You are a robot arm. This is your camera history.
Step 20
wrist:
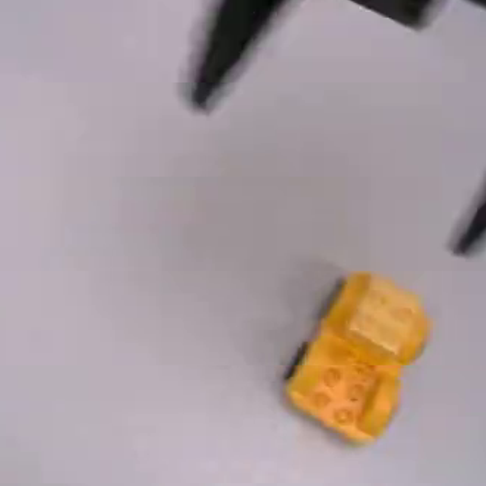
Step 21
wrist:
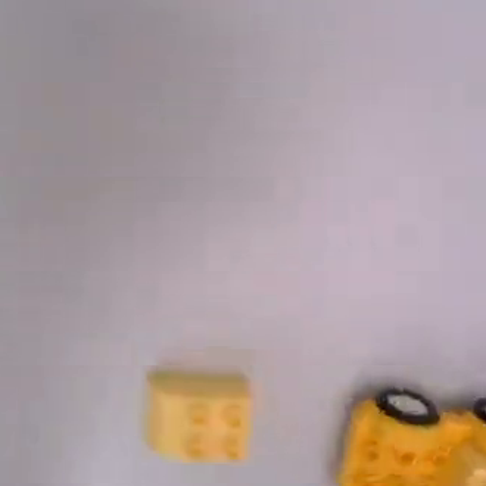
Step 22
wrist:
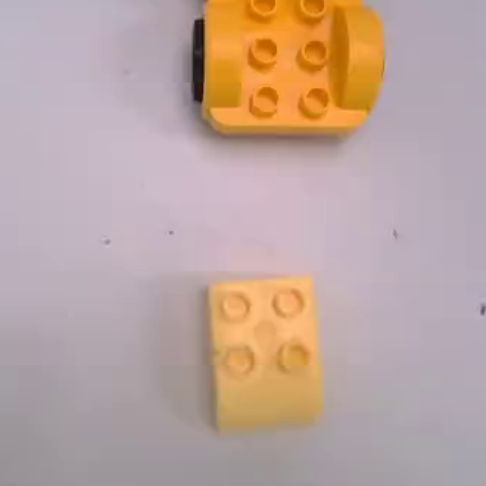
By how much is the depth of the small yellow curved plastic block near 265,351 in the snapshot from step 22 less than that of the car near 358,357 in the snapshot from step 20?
6.3 inches
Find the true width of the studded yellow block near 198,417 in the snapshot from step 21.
2.0 inches
